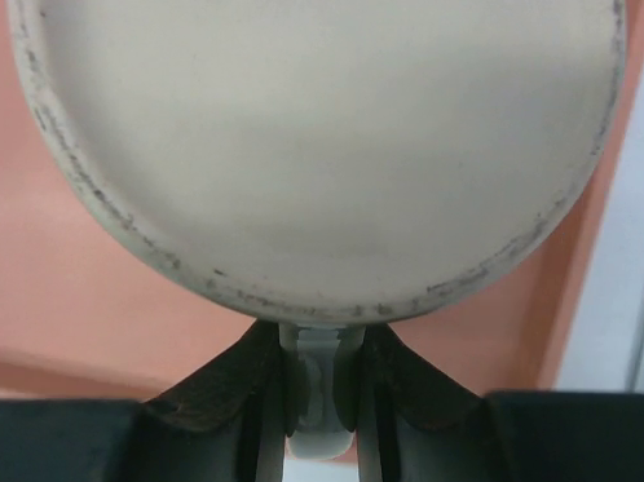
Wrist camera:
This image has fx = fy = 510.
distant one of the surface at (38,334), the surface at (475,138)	surface at (38,334)
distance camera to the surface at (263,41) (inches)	3.0
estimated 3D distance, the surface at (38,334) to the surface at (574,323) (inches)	9.7
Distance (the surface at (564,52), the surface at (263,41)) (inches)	1.8
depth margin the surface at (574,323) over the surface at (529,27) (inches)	6.6
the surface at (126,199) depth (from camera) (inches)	2.8
